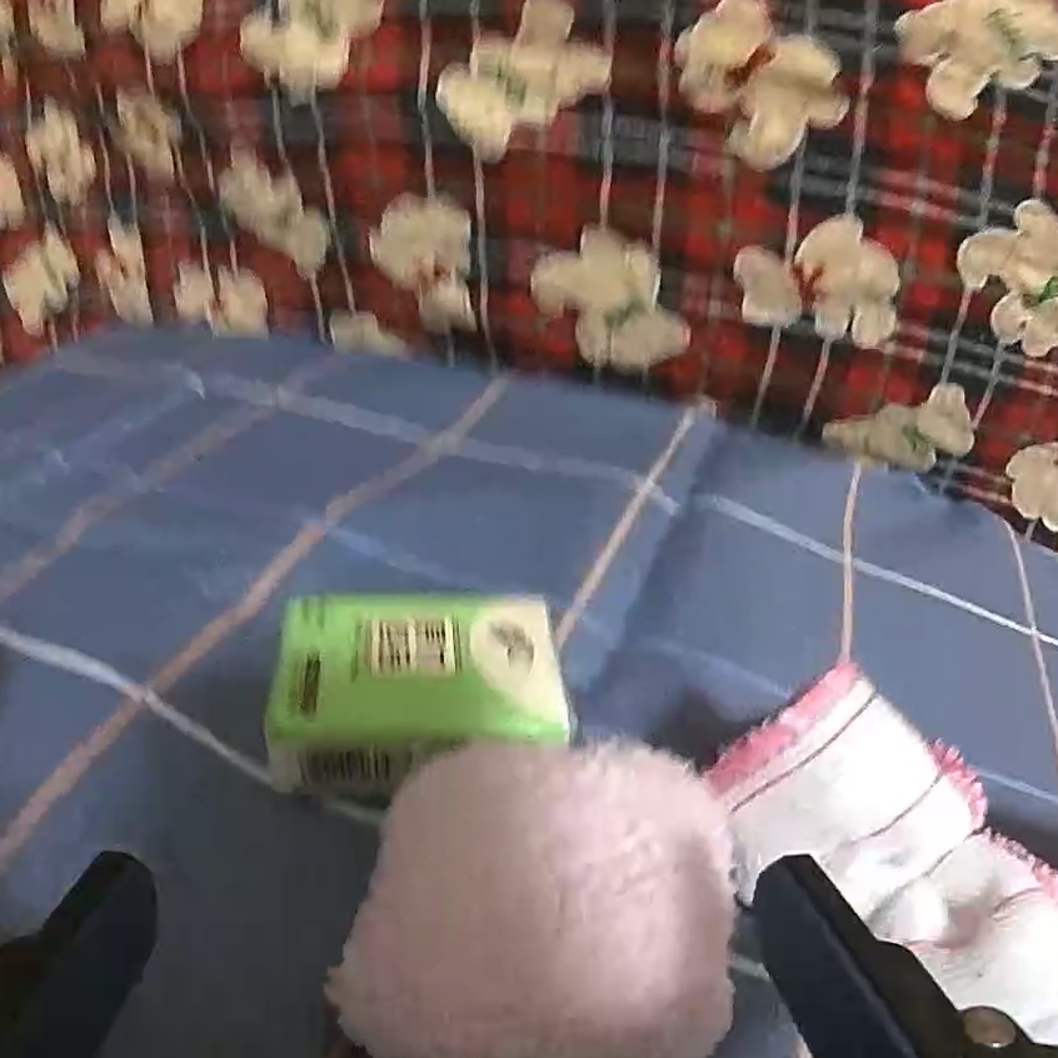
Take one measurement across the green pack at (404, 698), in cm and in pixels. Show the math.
Physical size ~ 6.8 cm
Endpoints: (266, 700), (566, 696)
Size in the image = sqrt((566 - 266)**2 + (700 - 696)**2) = 300 px
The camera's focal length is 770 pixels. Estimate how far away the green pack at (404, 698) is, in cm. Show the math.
Distance = focal length * physical size / size in the image = 770 * 6.8 / 300 = 17.5 cm
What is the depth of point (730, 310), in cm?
31.0
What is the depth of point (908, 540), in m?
0.29
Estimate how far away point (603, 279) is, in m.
0.32
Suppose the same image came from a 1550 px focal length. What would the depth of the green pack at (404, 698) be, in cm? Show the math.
Distance = focal length * physical size / size in the image = 1550 * 6.8 / 300 = 35.1 cm
